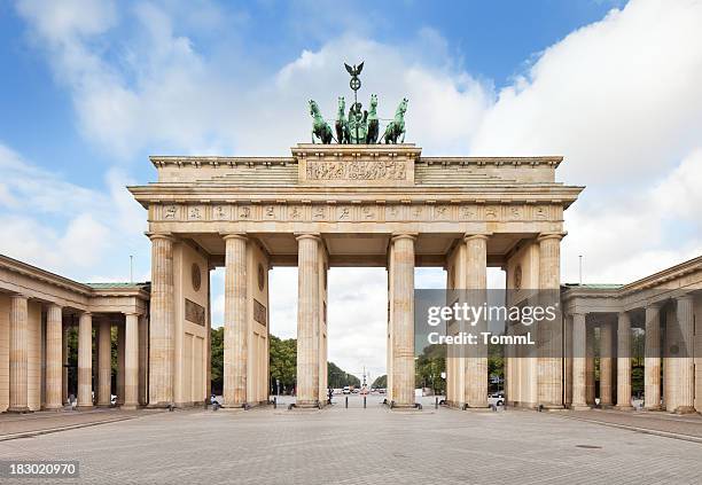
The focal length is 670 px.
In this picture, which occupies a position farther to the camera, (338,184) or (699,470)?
(338,184)

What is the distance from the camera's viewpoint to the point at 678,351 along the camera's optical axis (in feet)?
152

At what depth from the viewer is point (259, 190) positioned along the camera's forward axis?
163 ft

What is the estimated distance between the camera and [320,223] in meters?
50.2

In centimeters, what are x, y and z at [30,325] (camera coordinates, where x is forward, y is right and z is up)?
(4731, -2253, -580)

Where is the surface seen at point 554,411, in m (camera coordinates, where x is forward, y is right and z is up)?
(47.50, 14.37, -11.90)

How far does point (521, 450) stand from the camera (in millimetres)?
22031

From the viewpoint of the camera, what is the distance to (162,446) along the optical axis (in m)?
22.8

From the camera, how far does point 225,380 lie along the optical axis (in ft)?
162

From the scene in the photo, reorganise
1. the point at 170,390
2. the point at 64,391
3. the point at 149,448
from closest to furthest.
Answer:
the point at 149,448
the point at 170,390
the point at 64,391

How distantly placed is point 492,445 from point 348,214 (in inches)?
1134

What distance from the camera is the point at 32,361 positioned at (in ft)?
156

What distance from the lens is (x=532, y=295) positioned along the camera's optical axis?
51.7 meters

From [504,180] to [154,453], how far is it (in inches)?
1467

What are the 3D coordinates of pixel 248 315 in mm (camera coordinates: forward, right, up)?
(52562, -8016, -5732)

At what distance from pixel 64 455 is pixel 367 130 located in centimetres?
3810

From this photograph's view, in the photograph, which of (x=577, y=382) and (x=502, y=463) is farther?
(x=577, y=382)

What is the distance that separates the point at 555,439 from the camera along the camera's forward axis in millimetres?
25609

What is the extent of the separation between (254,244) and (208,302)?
9044 mm

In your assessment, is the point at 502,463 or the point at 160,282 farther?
the point at 160,282

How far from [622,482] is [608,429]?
16.7 m

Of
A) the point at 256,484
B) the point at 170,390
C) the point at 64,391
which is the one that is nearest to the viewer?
the point at 256,484

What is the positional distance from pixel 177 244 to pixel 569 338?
107 ft
